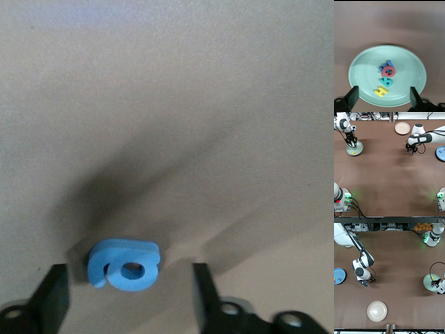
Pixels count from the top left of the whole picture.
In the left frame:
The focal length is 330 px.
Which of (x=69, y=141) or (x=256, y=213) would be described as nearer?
(x=69, y=141)

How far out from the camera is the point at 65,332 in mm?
171

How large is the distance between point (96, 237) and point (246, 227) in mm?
72

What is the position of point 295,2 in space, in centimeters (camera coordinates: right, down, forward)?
(5.0, -6.4, 12.7)

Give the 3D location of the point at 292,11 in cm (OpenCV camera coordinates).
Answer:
(5.0, -6.1, 12.8)

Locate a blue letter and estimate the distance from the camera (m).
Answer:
[125,264], 0.158 m

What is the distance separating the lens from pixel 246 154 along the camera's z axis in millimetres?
147

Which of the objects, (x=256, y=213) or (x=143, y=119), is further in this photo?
(x=256, y=213)

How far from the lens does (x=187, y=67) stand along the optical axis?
0.432ft

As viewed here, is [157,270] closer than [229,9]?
No

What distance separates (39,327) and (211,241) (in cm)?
8.4

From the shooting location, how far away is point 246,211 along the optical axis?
157 millimetres

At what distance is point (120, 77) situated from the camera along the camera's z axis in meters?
0.130

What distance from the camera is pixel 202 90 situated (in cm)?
13.5

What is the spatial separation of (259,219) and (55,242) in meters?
0.098

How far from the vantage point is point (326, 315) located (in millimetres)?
185

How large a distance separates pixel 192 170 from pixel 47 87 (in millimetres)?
71

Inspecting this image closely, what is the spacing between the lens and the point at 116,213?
0.151m
